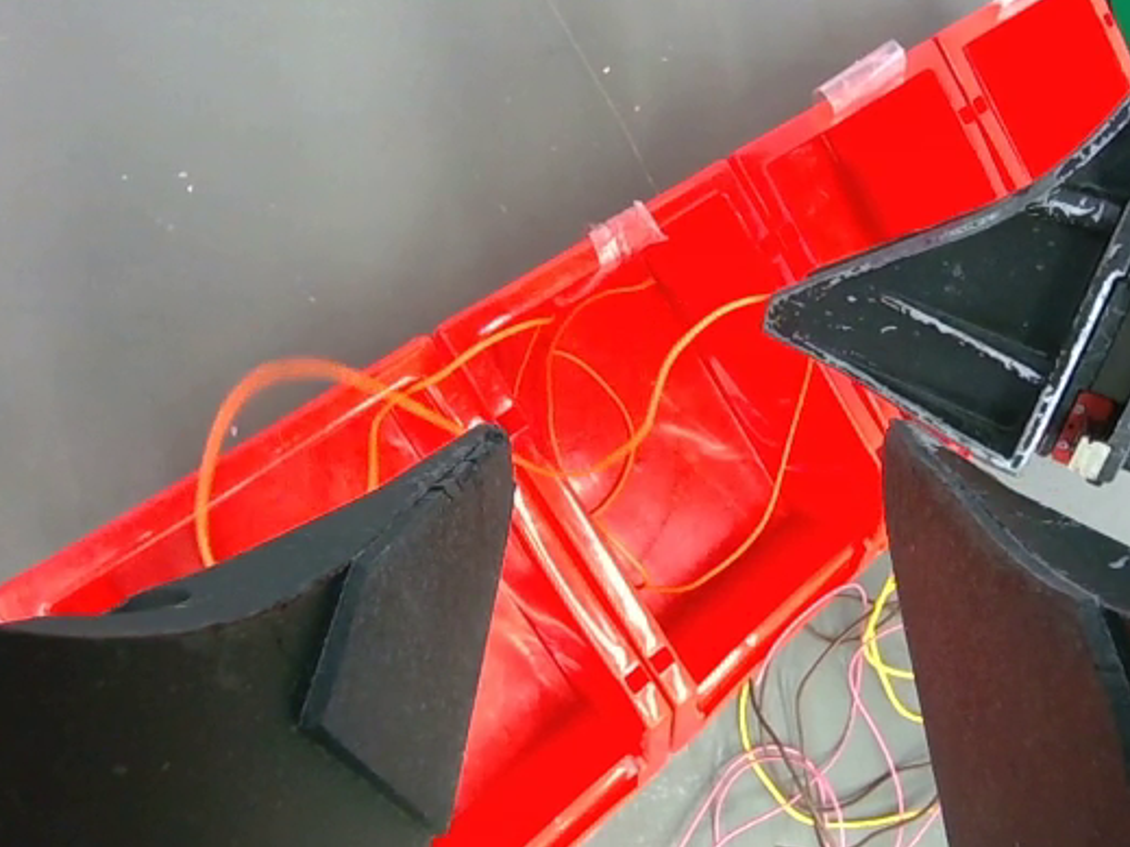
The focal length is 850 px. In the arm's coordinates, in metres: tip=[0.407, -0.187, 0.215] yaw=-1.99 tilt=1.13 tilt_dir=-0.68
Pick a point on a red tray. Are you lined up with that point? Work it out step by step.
Red tray: at (606, 669)
Going straight down, the gripper lands at: (449, 473)
Error right in the image: about 0.036 m
Error up in the image: about -0.061 m
Image right, in the arm's axes = (cos(yaw), sin(yaw)) = (cos(-1.99), sin(-1.99)) = (-0.407, -0.913)
Image up, in the arm's axes = (-sin(yaw), cos(yaw)) = (0.913, -0.407)
Move = error right * image right + error up * image up = 0.036 * (-0.407, -0.913) + (-0.061) * (0.913, -0.407) = (-0.070, -0.008) m
Target = tip + move = (0.407, -0.187) + (-0.070, -0.008) = (0.337, -0.195) m
Distance to move = sqrt((-0.070)^2 + (-0.008)^2) = 0.070 m
Lined up (within 0.02 m)? 0.070 >= 0.02, so no
